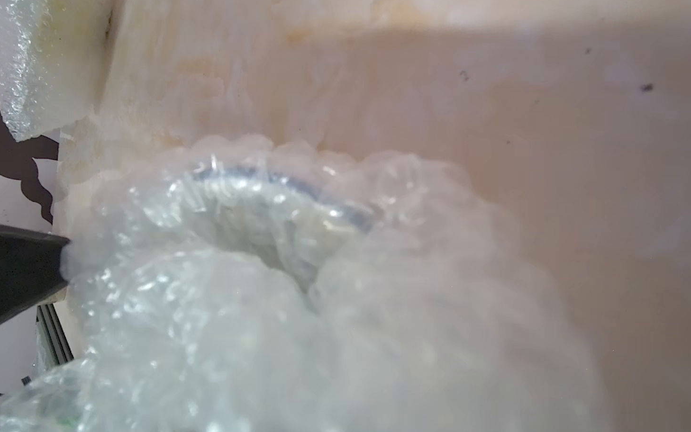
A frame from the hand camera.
How far from the camera would you say pixel (485, 162) is? Answer in mm.
Answer:
100 mm.
How far from the camera would you say pixel (577, 243) is? Answer in mm.
Answer:
87 mm.
How far from the camera would you say pixel (372, 86) is? Answer in mm.
Answer:
125 mm.
How far from the camera would you say pixel (624, 13) is? Answer in mm.
Answer:
83 mm.
How far from the camera would you say pixel (406, 67) is? Answer in mm.
Answer:
116 mm.
How far from the camera would you say pixel (610, 193) is? Answer in mm.
Answer:
84 mm.
